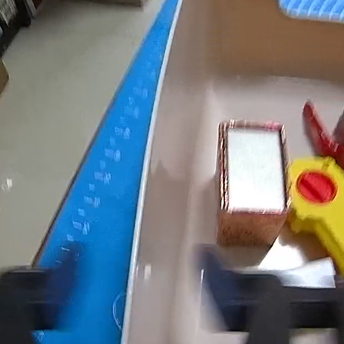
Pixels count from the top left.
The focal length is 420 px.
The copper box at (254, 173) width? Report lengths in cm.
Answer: 3.7cm
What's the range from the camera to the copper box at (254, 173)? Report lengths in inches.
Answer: 8.5in
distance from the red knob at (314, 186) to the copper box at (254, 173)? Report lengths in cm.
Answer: 5.2cm
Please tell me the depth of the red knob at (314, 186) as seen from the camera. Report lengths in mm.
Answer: 239mm
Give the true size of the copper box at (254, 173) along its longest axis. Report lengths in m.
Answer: 0.074m
